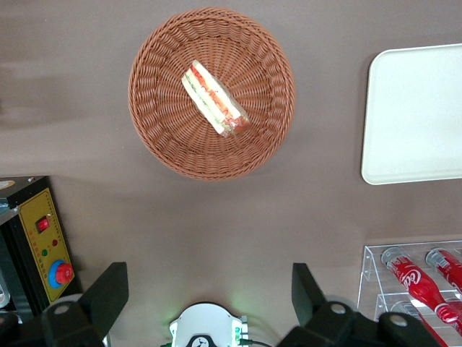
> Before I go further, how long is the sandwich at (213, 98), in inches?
About 5.9 inches.
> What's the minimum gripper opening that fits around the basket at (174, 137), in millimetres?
Around 288 millimetres, I'd say.
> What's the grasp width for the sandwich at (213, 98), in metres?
About 0.053 metres across.
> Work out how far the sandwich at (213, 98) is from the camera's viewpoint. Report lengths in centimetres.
Around 44.8 centimetres.
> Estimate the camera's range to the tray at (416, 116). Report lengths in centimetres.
Estimated at 55.5 centimetres.
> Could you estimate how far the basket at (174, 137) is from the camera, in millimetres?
About 555 millimetres from the camera.
